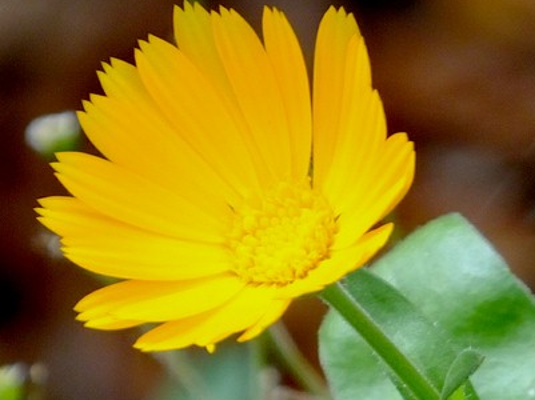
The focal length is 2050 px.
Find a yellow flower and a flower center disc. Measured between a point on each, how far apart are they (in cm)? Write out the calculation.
Yellow flower: at (228, 176), depth ≈ 26.4 cm
Flower center disc: at (282, 234), depth ≈ 25.1 cm
Gap in the image plane ≈ 1.1 cm
Depth gap = 26.4 - 25.1 = 1.3 cm
Distance = √(gap in the image plane² + depth gap²) = √(1.1² + 1.3²) = 1.7 cm
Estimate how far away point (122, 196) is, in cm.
26.0
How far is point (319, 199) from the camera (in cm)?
25.4
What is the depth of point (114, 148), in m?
0.261
